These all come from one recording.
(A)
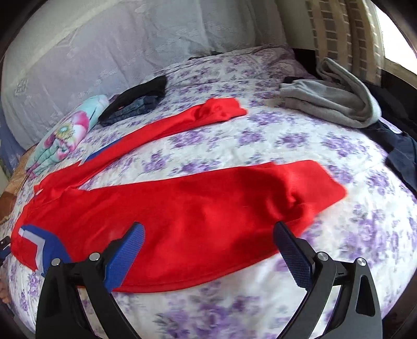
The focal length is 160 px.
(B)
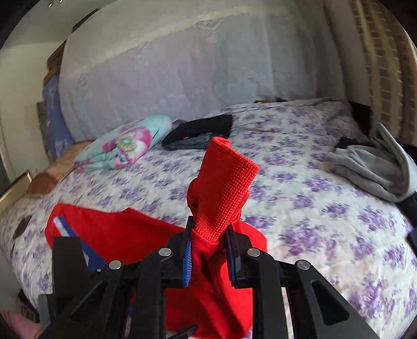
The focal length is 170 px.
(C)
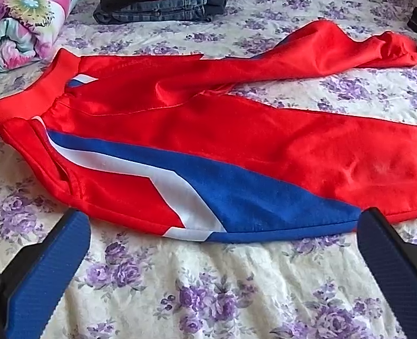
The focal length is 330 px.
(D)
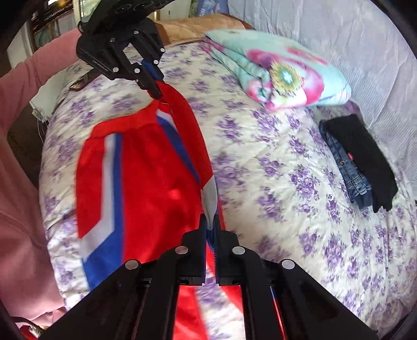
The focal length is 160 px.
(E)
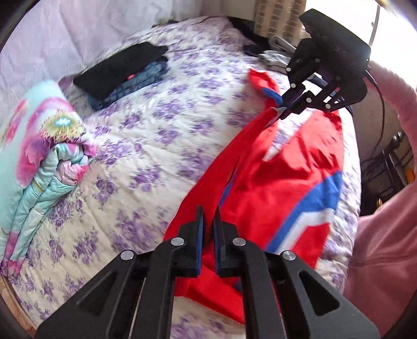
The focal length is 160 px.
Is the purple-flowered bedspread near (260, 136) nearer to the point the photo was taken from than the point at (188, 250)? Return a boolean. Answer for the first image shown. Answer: false
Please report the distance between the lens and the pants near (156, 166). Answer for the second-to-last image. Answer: Depth: 10.1 inches.
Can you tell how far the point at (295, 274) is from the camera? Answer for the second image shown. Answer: 2.3 inches.
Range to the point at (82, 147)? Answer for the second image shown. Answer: I'd say 32.2 inches.
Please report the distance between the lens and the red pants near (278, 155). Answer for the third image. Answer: Estimated at 12.0 inches.
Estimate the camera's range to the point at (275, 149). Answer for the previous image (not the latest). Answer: Maybe 12.9 inches.
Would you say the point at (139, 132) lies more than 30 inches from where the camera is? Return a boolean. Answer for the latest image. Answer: false
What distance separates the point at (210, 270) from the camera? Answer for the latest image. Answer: 6.8 inches or so.
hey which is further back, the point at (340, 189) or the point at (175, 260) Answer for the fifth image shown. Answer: The point at (340, 189) sits farther back.
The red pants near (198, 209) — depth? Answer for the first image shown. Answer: The depth is 6.3 inches.
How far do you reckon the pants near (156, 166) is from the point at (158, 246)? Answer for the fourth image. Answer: That's roughly 4.9 inches.
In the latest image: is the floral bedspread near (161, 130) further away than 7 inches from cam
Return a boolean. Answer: true
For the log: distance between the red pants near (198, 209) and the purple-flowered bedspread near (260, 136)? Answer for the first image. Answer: My estimate is 6.6 inches.
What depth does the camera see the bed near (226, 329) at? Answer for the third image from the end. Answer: The bed near (226, 329) sits about 7.9 inches away.
